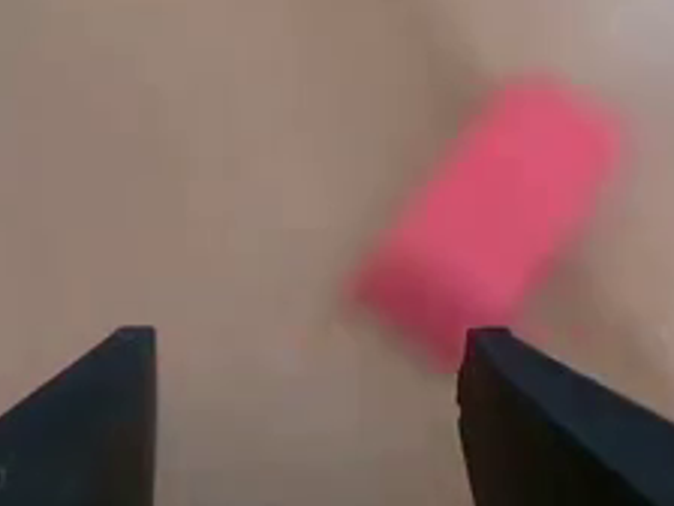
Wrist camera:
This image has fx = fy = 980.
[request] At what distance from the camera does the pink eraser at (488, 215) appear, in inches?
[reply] 5.4
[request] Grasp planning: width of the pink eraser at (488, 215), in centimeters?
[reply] 2.1
